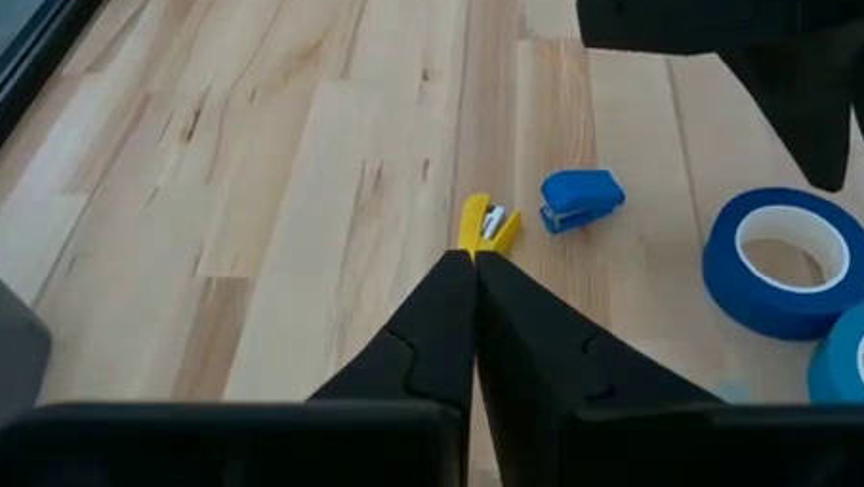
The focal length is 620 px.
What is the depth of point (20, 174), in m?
0.411
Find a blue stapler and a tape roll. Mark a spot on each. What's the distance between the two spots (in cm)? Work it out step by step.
Blue stapler: at (580, 191), depth ≈ 29.7 cm
Tape roll: at (784, 312), depth ≈ 24.3 cm
Offset in the image plane ≈ 8.1 cm
Depth offset = 29.7 - 24.3 = 5.4 cm
Distance = √(offset in the image plane² + depth offset²) = √(8.1² + 5.4²) = 9.7 cm
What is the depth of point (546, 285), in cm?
29.4
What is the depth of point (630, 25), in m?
0.190
